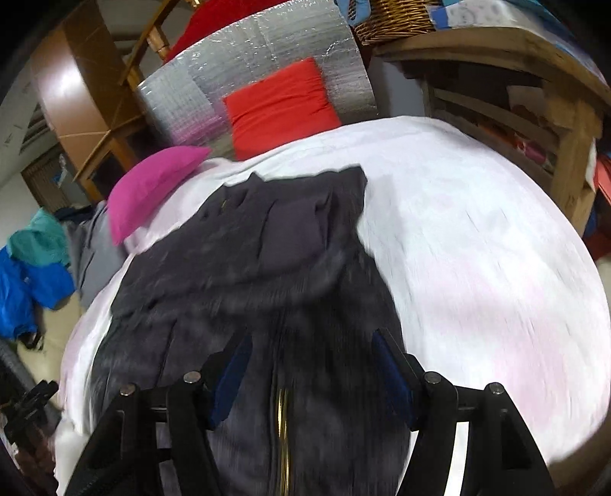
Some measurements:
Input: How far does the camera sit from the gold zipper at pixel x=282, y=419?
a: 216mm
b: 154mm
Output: b
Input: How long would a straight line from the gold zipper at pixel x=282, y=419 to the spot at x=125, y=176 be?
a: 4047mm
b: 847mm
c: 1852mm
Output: b
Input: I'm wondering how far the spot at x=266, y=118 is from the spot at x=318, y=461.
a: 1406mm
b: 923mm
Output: b
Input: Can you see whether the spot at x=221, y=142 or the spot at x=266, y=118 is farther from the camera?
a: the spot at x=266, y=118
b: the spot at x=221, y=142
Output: b
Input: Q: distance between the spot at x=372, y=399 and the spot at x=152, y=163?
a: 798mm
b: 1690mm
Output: a
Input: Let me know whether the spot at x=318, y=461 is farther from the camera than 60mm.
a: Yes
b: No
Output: a
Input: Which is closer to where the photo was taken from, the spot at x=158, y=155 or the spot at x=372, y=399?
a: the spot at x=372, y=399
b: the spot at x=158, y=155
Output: a
